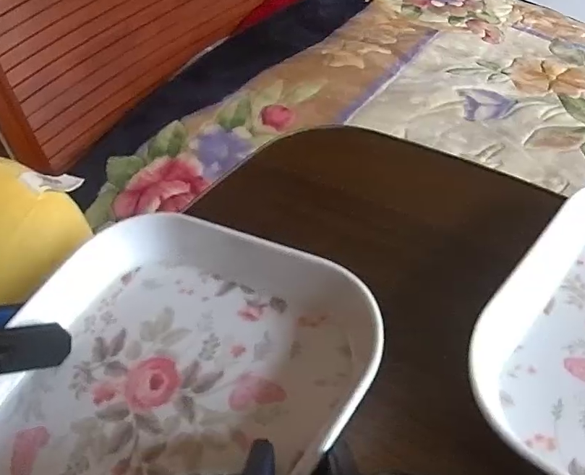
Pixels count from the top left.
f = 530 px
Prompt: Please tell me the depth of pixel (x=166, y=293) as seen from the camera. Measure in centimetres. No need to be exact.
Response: 20

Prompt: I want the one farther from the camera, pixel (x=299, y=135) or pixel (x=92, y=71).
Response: pixel (x=92, y=71)

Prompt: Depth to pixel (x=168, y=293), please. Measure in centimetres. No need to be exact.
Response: 20

